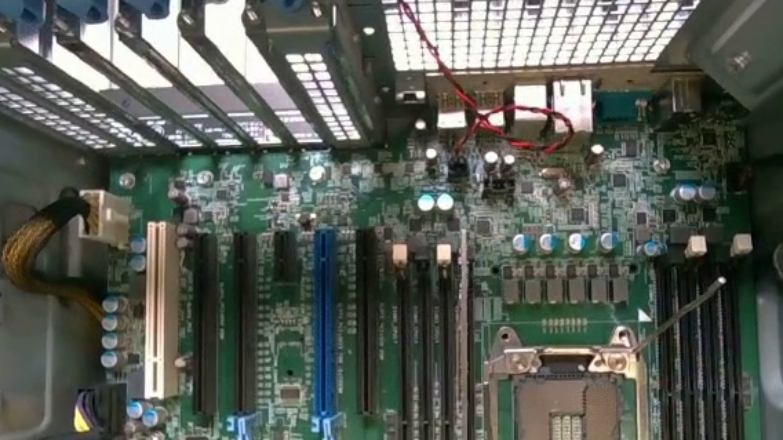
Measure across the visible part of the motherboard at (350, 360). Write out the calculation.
True size ≈ 31.8 cm
Endpoints: (108, 368), (755, 349)
Size in the image = √((755 − 108)² + (368 − 349)²) = 647 px
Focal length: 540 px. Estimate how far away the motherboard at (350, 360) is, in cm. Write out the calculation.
Depth = focal length × true size ÷ size in the image = 540 × 31.8 ÷ 647 = 26.5 cm
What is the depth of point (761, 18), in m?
0.176
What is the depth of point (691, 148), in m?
0.265
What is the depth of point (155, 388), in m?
0.261
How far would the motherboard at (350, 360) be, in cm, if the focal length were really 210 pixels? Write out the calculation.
Depth = focal length × true size ÷ size in the image = 210 × 31.8 ÷ 647 = 10.3 cm
